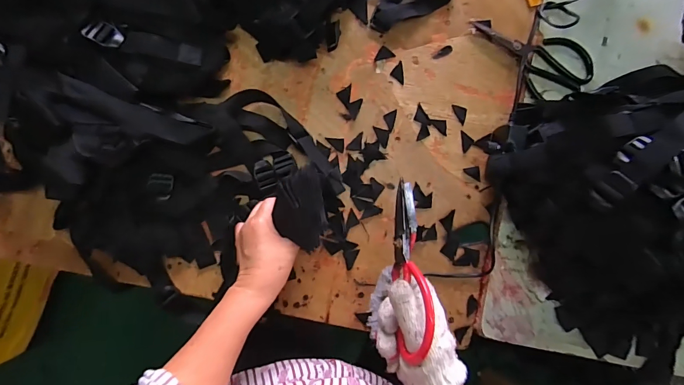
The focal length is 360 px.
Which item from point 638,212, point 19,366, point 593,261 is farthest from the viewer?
point 19,366

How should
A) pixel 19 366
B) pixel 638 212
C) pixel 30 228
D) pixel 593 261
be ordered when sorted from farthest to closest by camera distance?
1. pixel 19 366
2. pixel 30 228
3. pixel 593 261
4. pixel 638 212

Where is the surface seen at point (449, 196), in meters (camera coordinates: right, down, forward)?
(0.153, 0.005, 0.519)

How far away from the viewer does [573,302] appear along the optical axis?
1.559 ft

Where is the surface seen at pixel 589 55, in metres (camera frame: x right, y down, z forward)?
(0.342, -0.189, 0.504)

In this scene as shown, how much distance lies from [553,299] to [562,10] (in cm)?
40.3

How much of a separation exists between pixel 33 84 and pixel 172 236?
237mm

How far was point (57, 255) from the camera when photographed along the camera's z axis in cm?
49.2

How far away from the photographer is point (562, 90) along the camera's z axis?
1.641 ft

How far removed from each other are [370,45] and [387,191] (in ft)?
0.68

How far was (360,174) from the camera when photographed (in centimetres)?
51.3

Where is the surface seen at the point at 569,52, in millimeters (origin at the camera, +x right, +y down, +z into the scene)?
(317, -195, 506)

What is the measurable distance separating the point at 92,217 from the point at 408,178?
0.42m

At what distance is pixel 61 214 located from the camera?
47.8 cm

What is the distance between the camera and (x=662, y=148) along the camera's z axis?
0.36 meters

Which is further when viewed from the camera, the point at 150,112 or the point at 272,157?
the point at 272,157

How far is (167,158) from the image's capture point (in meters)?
0.47

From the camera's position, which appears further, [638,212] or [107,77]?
[107,77]

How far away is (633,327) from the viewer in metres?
0.49

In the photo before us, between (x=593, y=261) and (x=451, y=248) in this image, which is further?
(x=451, y=248)

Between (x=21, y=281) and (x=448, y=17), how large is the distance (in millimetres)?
1252

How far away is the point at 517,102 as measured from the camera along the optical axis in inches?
19.77

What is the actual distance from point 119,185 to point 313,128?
0.26 metres
